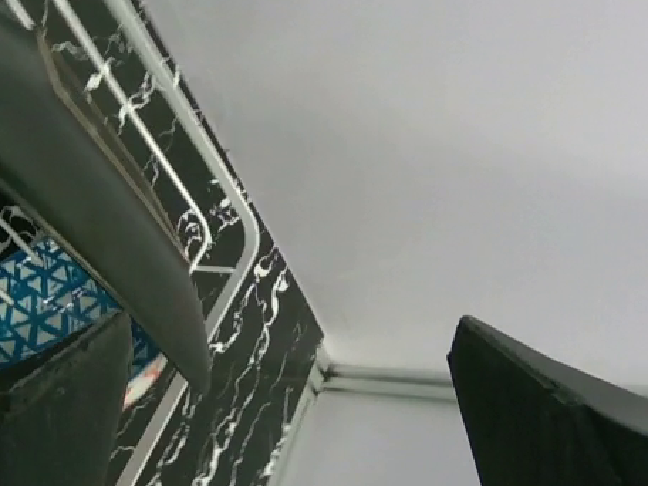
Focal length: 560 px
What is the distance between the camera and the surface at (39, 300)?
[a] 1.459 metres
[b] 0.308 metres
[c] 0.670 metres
[b] 0.308 metres

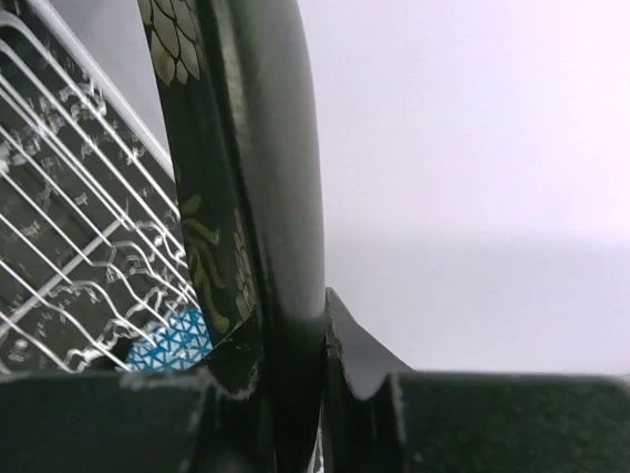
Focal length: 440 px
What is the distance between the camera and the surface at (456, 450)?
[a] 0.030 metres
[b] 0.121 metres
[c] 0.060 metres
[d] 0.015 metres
[a] 0.030 metres

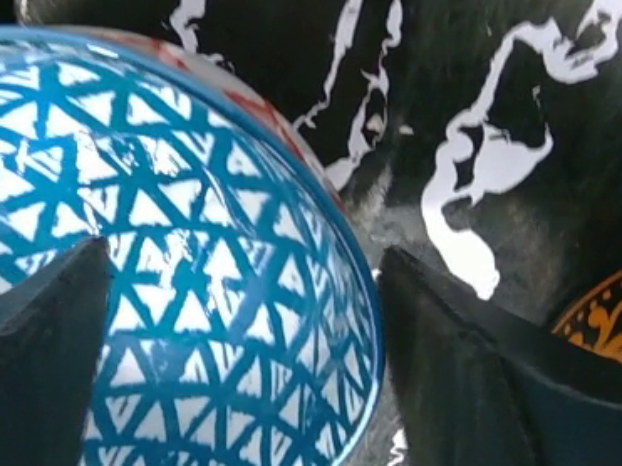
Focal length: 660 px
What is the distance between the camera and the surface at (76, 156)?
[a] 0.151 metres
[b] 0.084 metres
[a] 0.151 metres

